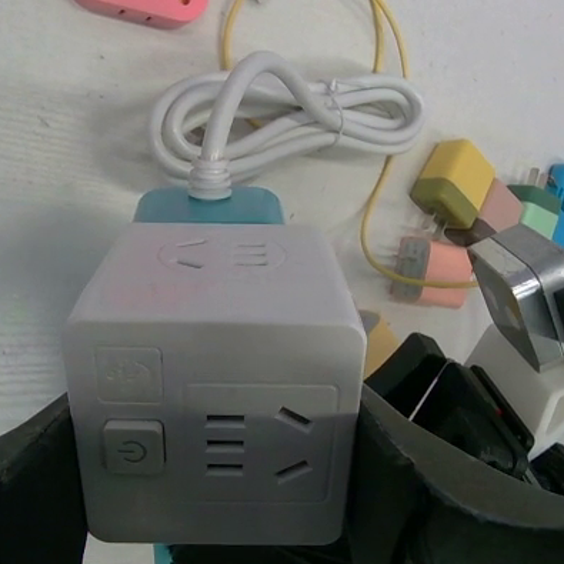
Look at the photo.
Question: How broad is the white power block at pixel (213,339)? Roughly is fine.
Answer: roughly 6 cm

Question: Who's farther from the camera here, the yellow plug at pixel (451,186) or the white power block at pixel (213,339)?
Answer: the yellow plug

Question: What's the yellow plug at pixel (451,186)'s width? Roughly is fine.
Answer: roughly 4 cm

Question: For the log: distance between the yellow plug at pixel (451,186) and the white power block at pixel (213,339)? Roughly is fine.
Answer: roughly 29 cm

